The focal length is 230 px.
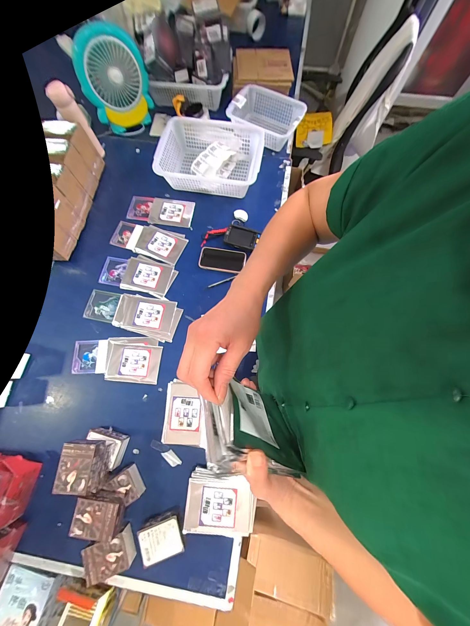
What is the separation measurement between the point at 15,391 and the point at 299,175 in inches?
54.79

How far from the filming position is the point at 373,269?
20.6 cm

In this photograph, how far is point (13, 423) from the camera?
65.3cm

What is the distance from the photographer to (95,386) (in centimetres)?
67.5

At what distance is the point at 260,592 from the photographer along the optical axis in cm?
87.3

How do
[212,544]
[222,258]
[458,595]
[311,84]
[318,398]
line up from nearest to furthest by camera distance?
[458,595], [318,398], [212,544], [222,258], [311,84]

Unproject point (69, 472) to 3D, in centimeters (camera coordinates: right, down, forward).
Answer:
(-35.5, 34.1, 49.2)

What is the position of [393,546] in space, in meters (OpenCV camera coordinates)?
(0.118, 0.175, 0.172)

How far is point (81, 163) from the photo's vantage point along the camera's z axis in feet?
2.594

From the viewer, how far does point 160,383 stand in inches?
26.60

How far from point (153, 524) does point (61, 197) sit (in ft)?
3.156

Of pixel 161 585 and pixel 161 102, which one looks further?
pixel 161 102

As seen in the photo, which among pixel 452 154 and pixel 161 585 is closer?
pixel 452 154

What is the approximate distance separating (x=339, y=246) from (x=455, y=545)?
0.244 metres

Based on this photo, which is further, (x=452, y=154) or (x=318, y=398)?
(x=318, y=398)

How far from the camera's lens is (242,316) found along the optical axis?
0.248m

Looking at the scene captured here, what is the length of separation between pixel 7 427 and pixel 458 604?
94.3 cm

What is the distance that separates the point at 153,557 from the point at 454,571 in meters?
0.631

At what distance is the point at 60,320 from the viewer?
741mm

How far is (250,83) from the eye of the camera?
0.938 meters

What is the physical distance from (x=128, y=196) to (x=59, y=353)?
0.639 m

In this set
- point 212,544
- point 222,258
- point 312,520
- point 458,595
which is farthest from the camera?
point 222,258

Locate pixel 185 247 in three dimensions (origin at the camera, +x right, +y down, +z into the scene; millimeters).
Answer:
(-176, -230, 807)
